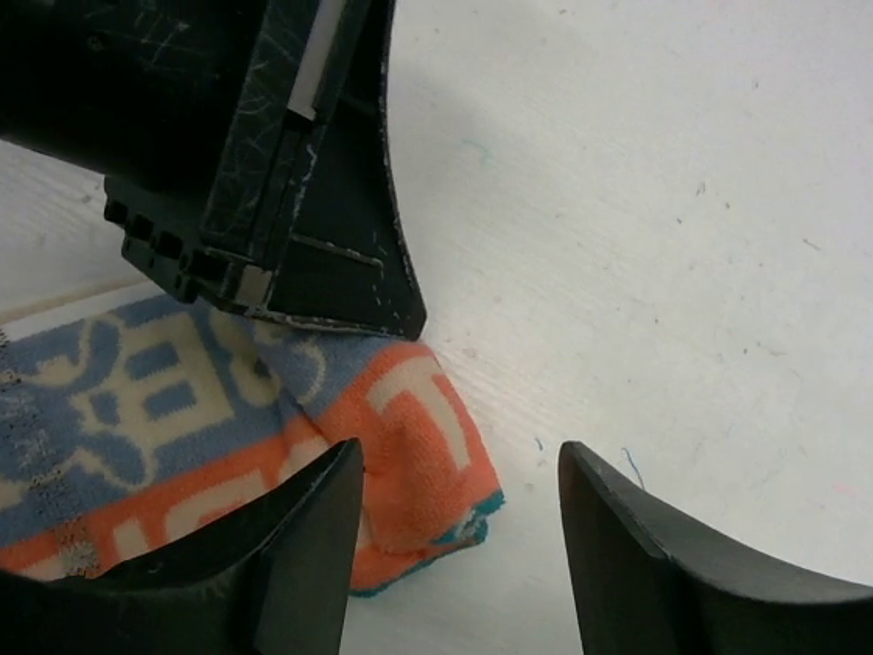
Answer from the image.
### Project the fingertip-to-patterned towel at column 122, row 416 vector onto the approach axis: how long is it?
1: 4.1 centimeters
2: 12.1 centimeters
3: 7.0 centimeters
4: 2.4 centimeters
1: 4.1 centimeters

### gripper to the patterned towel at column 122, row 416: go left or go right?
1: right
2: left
2: left

